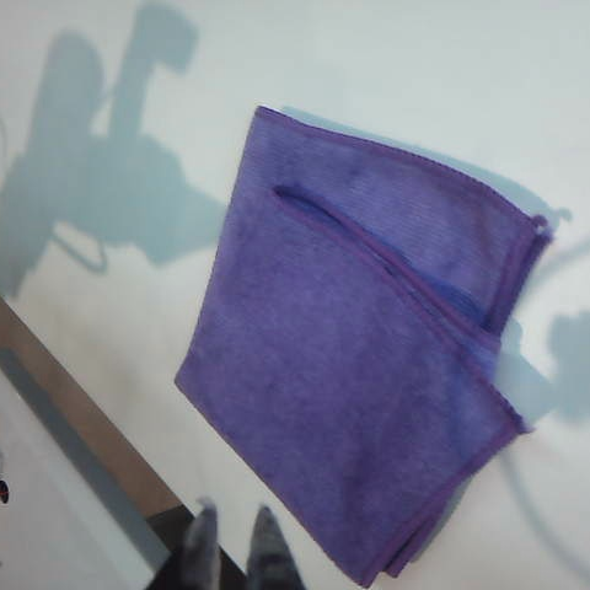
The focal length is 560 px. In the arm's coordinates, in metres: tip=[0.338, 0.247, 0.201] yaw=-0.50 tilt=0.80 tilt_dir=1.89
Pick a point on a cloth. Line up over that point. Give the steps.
Cloth: pixel (364, 370)
Spot straight below the gripper: (487, 391)
Error right in the picture: about -0.055 m
Error up in the picture: about -0.001 m
Picture right, in the arm's axes = (cos(yaw), sin(yaw)) = (cos(-0.50), sin(-0.50)) = (0.878, -0.479)
Picture up, in the arm's axes = (-sin(yaw), cos(yaw)) = (0.479, 0.878)
Move = error right * picture right + error up * picture up = -0.055 * (0.878, -0.479) + (-0.001) * (0.479, 0.878) = (-0.049, 0.025) m
New position = tip + move = (0.338, 0.247) + (-0.049, 0.025) = (0.289, 0.272) m
Length of the move = sqrt((-0.049)^2 + 0.025^2) = 0.055 m
Already lined up (within 0.02 m)? 0.055 >= 0.02, so no
